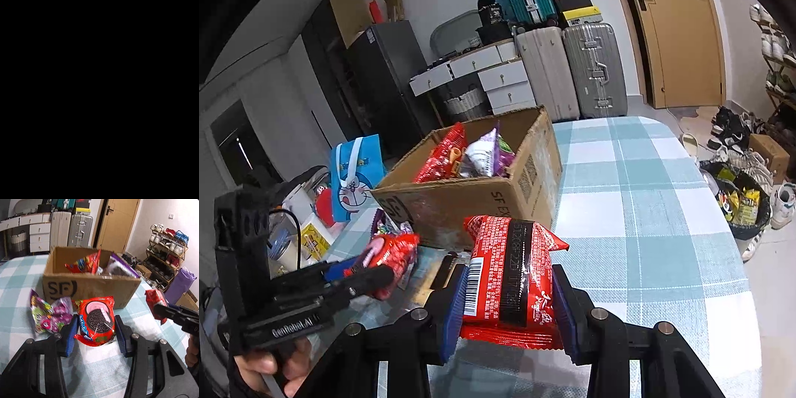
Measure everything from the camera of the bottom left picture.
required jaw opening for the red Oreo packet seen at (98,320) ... 44 mm.
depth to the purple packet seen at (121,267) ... 262 mm.
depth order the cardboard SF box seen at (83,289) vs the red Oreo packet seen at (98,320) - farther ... The cardboard SF box.
